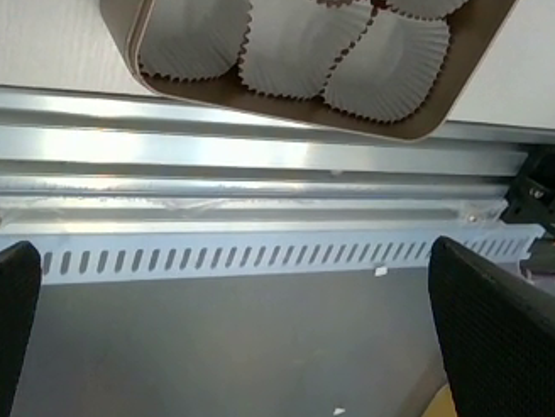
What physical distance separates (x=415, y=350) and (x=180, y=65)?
0.412 meters

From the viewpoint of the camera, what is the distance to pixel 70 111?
0.332 m

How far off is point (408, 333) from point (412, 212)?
0.496ft

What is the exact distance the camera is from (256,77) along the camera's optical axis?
33.5 cm

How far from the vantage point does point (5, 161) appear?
33.4 centimetres

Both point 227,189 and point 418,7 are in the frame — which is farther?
point 227,189

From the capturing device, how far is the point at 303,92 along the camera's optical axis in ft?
1.162

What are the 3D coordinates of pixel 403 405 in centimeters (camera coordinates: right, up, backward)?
(12.6, -19.7, -69.1)

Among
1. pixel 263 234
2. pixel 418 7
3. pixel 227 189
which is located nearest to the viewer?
pixel 418 7

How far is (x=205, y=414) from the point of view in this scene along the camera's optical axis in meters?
0.552

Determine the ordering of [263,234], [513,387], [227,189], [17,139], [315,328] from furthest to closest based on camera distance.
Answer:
[315,328], [263,234], [227,189], [17,139], [513,387]

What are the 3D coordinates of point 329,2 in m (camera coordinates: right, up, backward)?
(0.025, 0.100, -0.318)

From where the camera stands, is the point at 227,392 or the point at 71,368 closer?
the point at 71,368

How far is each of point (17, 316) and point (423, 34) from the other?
29.8 centimetres

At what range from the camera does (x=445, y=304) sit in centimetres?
13.7

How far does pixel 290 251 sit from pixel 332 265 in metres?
0.045

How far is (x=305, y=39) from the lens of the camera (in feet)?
1.148

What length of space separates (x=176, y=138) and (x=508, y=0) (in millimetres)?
189

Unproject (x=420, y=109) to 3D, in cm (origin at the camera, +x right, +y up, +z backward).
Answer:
(8.1, 5.7, -38.0)

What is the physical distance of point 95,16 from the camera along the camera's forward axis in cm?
30.6

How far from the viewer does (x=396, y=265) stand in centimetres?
53.2

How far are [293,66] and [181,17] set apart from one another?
0.220 ft

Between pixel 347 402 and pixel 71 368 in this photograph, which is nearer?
pixel 71 368
